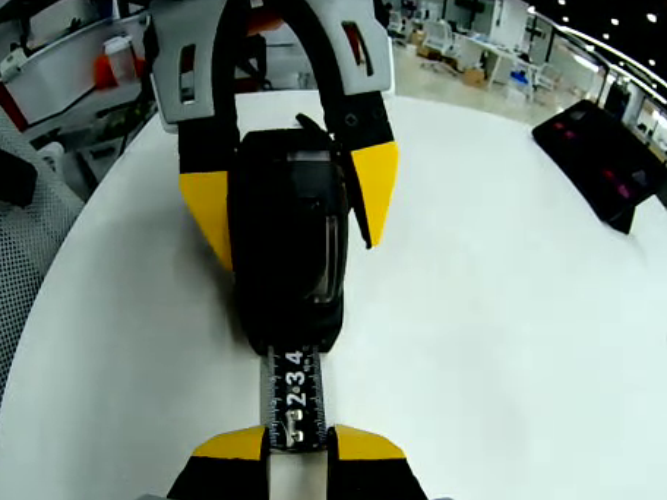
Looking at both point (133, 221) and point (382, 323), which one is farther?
point (133, 221)

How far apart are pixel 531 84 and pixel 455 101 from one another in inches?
82.68

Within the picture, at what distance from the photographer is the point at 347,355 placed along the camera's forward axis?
14.5 cm

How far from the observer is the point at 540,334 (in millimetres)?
159

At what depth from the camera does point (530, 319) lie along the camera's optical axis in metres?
0.166

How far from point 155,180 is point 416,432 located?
27.7 cm

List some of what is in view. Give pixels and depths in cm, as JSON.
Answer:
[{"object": "short black blade", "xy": [296, 401], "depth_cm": 11.8}]

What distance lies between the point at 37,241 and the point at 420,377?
1.006ft

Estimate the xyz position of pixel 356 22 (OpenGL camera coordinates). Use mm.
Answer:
(12, 95, -104)

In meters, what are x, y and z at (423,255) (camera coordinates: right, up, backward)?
(0.059, -0.003, -0.198)

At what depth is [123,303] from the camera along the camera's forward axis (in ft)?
0.490

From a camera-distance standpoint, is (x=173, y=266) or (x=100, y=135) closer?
(x=173, y=266)

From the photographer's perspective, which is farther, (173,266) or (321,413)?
(173,266)

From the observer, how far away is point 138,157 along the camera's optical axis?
0.901ft

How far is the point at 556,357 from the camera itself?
0.148 metres

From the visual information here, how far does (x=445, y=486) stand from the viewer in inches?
4.02

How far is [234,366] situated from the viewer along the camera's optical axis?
135 millimetres

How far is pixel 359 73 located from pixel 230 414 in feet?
0.515
